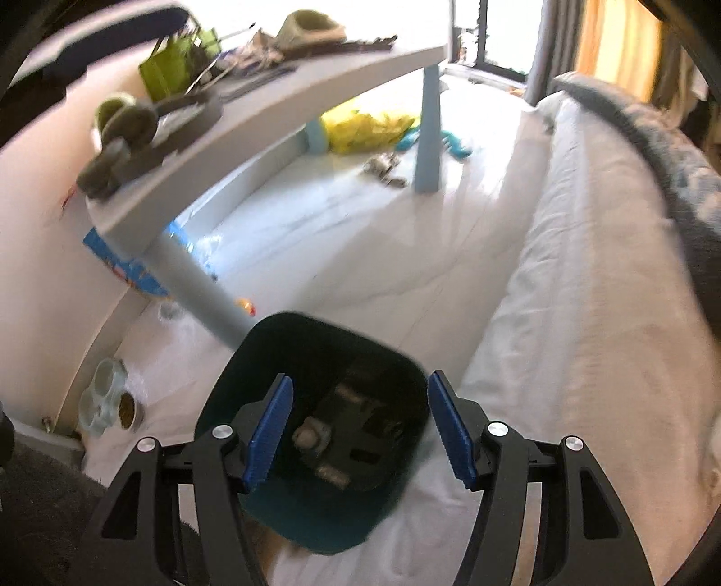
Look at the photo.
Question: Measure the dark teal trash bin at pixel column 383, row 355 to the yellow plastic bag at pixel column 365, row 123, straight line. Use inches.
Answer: Somewhere around 33.9 inches.

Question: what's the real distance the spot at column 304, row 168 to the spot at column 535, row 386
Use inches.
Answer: Estimated: 38.1 inches.

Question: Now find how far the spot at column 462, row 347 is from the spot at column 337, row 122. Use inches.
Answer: Roughly 32.6 inches in a straight line.

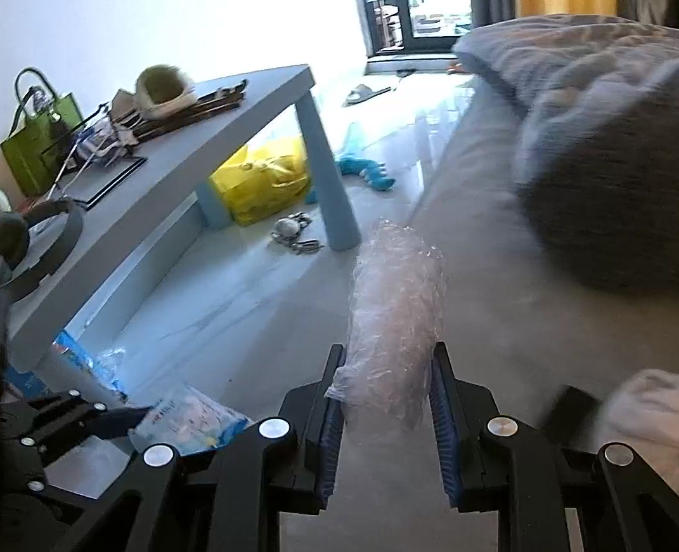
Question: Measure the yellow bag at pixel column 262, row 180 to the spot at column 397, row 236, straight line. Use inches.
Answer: Somewhere around 40.7 inches.

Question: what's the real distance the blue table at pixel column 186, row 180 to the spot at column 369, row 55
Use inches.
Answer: Estimated: 76.7 inches.

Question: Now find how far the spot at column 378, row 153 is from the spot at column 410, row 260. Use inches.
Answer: Roughly 48.5 inches in a straight line.

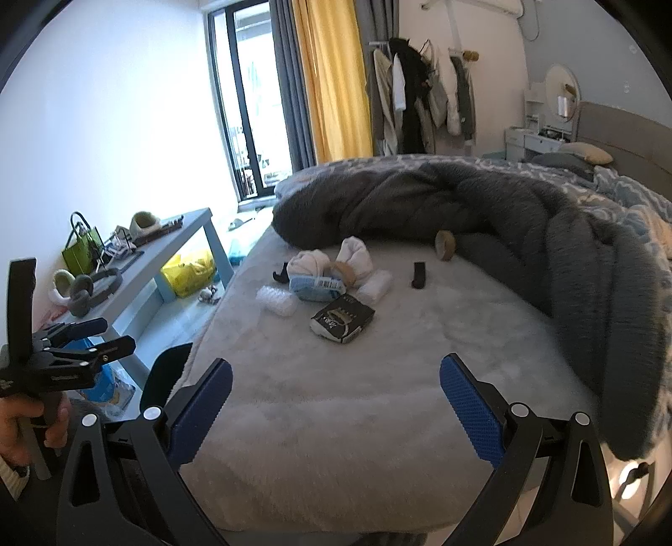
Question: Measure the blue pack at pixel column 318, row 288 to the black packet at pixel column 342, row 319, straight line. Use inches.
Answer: Somewhere around 2.3 inches.

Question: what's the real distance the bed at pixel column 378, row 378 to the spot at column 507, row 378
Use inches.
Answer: Estimated: 5.9 inches.

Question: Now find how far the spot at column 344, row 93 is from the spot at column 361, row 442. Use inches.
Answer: Roughly 83.8 inches in a straight line.

